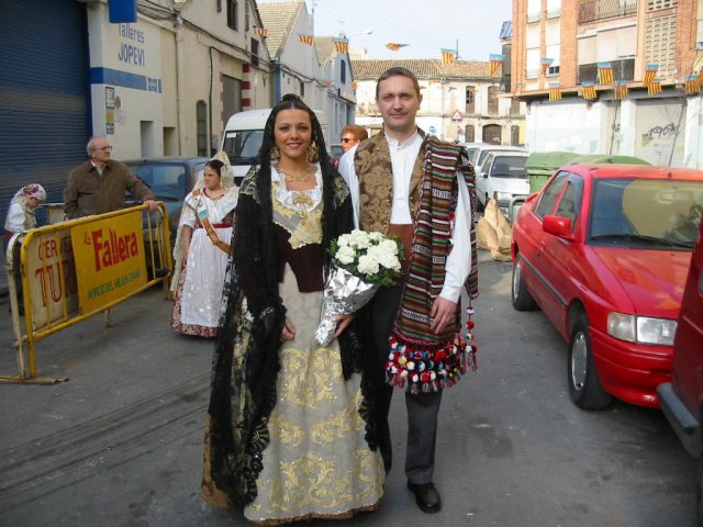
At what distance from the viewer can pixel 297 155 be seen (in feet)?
9.96

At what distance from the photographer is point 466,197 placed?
317cm

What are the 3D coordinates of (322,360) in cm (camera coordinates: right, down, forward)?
(-12, 41, 303)

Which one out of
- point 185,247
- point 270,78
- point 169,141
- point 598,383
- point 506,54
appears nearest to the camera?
point 598,383

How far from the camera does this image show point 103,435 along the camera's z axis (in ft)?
14.4

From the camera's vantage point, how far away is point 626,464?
404cm

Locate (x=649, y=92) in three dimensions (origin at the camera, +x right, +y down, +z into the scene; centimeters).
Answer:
(1148, -658, 2736)

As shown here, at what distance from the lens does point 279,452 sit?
3.02 metres

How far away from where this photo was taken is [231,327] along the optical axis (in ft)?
10.1

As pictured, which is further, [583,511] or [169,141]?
[169,141]

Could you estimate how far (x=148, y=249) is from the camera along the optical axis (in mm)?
8109

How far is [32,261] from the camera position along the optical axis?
17.6ft

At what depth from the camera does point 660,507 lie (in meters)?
3.55

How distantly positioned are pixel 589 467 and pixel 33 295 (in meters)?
4.11

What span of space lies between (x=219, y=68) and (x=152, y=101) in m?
5.38

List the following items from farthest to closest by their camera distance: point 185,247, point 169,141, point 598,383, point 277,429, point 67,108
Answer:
point 169,141
point 67,108
point 185,247
point 598,383
point 277,429

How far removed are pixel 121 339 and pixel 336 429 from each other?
13.5ft

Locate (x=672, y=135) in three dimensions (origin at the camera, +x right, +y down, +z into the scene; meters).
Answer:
(12.21, -4.86, 27.00)

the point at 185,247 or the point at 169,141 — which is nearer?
the point at 185,247

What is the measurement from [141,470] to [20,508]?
24.7 inches

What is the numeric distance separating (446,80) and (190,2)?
4908 centimetres

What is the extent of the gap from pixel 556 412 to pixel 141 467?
270cm

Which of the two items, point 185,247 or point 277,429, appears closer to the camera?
point 277,429
